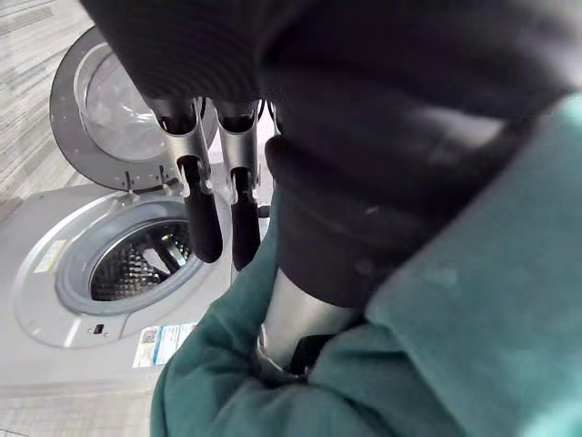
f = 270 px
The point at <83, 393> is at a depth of 40.4 cm.
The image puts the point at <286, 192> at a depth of 6.9 cm.
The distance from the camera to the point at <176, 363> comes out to 8.1 cm.
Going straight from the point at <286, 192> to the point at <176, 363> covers 6.0 cm.
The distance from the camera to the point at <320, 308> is 7.2 cm.
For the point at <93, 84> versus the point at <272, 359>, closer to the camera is the point at <272, 359>.
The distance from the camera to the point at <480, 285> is 5.6 cm.
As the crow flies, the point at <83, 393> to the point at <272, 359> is 49.5 cm.
